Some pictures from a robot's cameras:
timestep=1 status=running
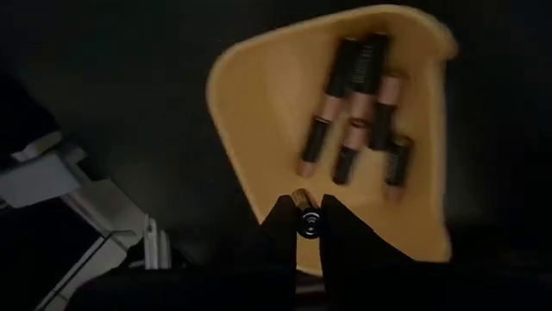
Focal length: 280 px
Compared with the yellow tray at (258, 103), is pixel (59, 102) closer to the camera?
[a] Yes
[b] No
[b] No
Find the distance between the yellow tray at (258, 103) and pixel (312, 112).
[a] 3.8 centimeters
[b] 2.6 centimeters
[a] 3.8 centimeters
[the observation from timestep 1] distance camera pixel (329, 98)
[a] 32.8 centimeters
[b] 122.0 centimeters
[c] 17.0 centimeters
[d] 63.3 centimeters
[c] 17.0 centimeters
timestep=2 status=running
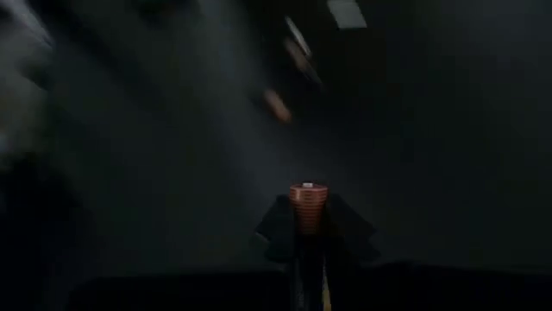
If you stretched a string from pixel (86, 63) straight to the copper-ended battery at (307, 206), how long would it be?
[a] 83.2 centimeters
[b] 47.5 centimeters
[b] 47.5 centimeters
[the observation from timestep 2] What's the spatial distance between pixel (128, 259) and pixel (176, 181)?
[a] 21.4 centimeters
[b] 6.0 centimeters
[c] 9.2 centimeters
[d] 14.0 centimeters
[c] 9.2 centimeters
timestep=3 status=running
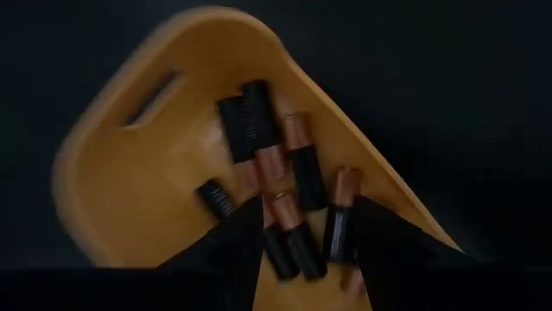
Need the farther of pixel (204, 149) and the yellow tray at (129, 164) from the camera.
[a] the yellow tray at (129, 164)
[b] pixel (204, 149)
[b] pixel (204, 149)
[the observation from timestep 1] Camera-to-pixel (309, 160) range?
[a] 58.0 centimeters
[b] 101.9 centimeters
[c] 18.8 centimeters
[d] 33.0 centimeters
[c] 18.8 centimeters
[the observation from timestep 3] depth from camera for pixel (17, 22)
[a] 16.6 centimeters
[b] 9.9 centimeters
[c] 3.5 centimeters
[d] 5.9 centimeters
[a] 16.6 centimeters
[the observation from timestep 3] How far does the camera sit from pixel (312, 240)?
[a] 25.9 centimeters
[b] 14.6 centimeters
[b] 14.6 centimeters
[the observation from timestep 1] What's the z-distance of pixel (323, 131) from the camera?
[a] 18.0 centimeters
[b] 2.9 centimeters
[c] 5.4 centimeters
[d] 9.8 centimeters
[a] 18.0 centimeters
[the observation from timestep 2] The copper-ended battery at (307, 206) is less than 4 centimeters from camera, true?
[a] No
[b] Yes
[a] No
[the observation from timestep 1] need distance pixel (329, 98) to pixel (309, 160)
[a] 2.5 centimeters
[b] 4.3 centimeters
[b] 4.3 centimeters
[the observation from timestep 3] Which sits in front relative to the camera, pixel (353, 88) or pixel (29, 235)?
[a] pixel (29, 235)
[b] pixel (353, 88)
[b] pixel (353, 88)
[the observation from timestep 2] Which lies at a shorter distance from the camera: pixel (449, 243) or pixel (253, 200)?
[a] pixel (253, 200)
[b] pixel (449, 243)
[b] pixel (449, 243)
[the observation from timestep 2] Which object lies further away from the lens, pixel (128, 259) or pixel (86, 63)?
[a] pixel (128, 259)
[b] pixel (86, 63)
[b] pixel (86, 63)
